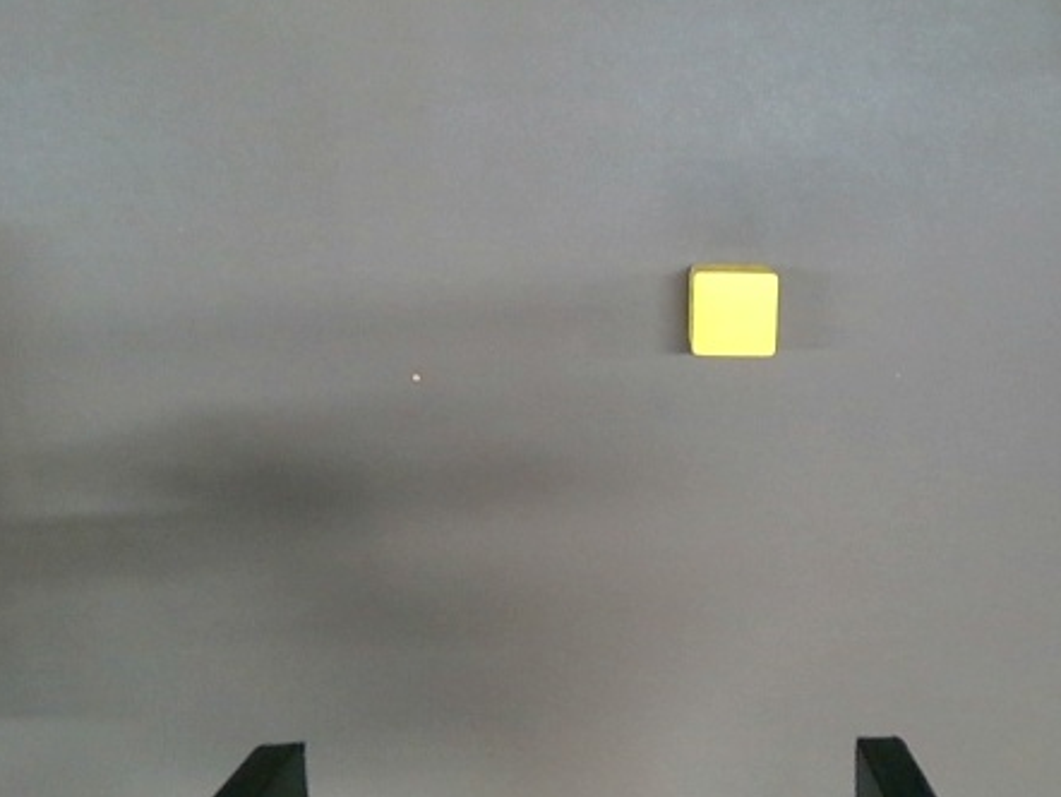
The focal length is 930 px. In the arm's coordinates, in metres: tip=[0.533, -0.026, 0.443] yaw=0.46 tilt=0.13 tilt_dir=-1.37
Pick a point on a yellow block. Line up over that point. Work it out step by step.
Yellow block: at (730, 296)
Going straight down, the gripper lands at: (642, 346)
Gap right in the image ≈ 0.054 m
Gap up in the image ≈ 0.037 m
Image right, in the arm's axes = (cos(yaw), sin(yaw)) = (cos(0.46), sin(0.46)) = (0.896, 0.444)
Image up, in the arm's axes = (-sin(yaw), cos(yaw)) = (-0.444, 0.896)
Move = gap right × image right + gap up × image up = 0.054 × (0.896, 0.444) + 0.037 × (-0.444, 0.896) = (0.032, 0.057) m
Target = tip + move = (0.533, -0.026) + (0.032, 0.057) = (0.565, 0.031) m
Distance to move = √(0.032² + 0.057²) = 0.065 m
Lined up before moving (within 0.02 m)? 0.065 ≥ 0.02, so no
